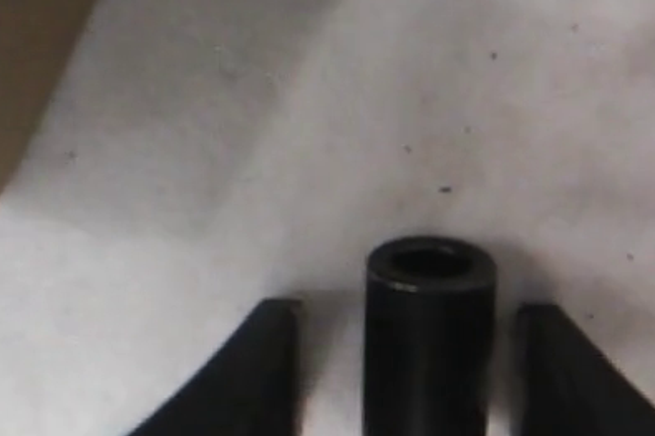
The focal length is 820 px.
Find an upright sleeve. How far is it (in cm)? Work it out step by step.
Position in the image: (426, 398)
Edge pixels: (363, 375), (486, 380)
Apparent span = sqrt((486 - 363)^2 + (380 - 375)^2) = 123 px
Physical span: about 1.6 cm
Distance from the camera = focal length * physical span / apparent span = 820 * 1.6 / 123 = 10.7 cm
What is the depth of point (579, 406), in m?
0.097
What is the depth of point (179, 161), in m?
0.116
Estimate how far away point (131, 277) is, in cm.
12.1
